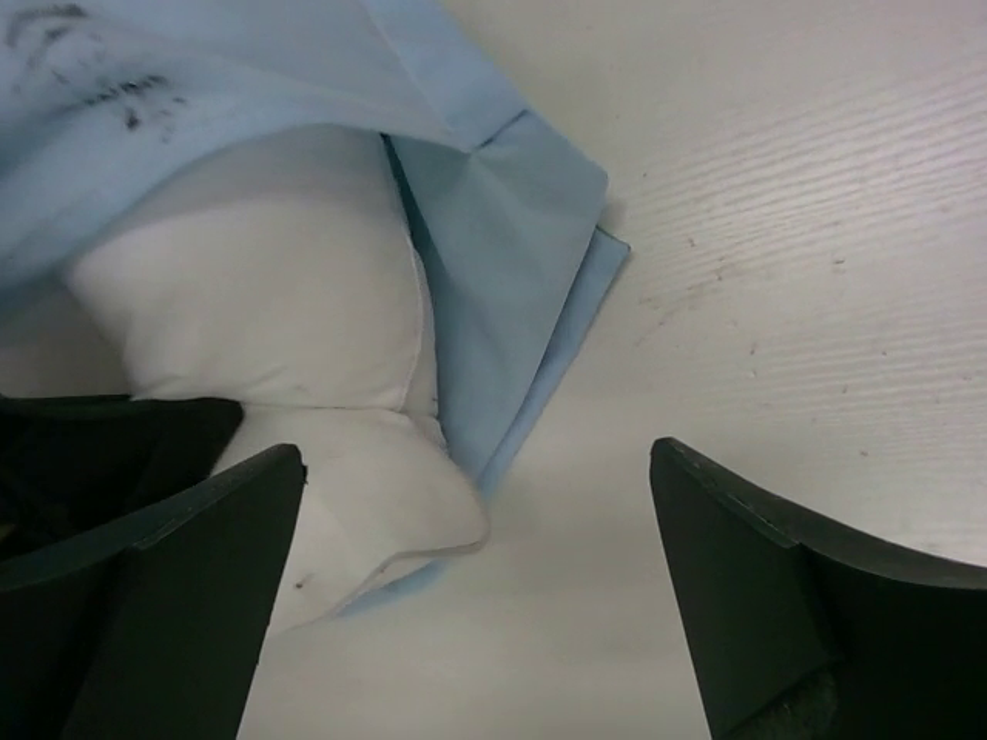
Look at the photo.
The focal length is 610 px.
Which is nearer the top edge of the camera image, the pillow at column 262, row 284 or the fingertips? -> The pillow at column 262, row 284 is closer to the top edge than the fingertips.
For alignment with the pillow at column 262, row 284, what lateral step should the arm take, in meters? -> From here, 0.080 m to the left.
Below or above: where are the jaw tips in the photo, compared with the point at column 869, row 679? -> The jaw tips appear above the point at column 869, row 679 in the photo.
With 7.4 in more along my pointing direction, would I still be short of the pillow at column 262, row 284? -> no
